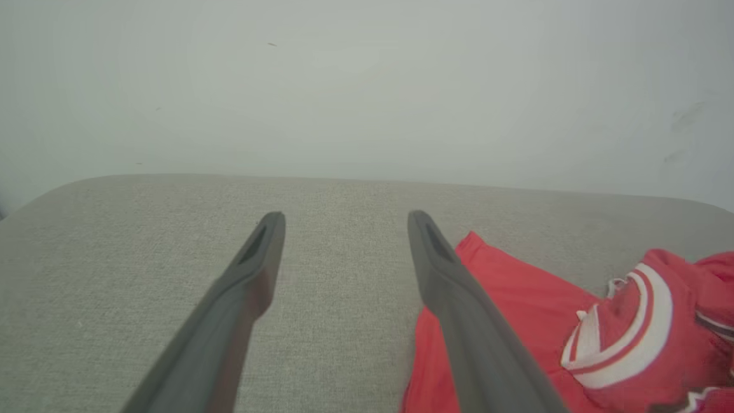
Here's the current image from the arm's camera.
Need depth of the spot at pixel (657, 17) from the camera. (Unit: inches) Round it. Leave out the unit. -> 21
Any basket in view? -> No
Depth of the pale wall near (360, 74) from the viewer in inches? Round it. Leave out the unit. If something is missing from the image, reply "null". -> 21
